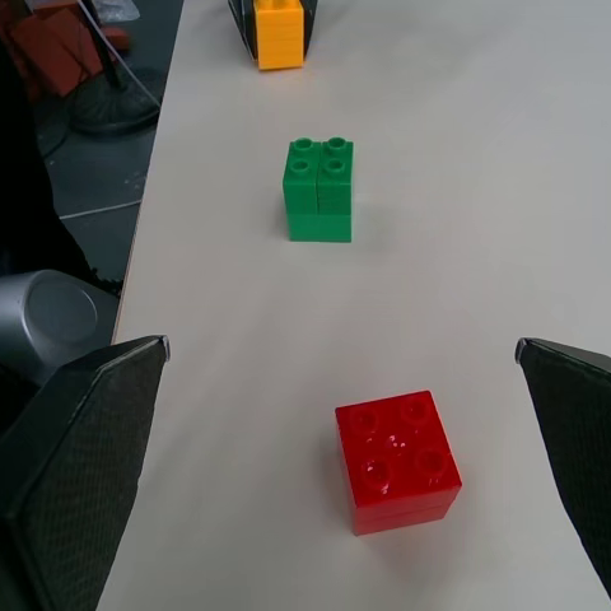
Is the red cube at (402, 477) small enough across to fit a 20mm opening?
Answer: No
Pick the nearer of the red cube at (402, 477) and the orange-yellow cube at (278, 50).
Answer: The red cube
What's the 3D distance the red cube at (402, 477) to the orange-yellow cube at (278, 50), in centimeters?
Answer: 30.1cm
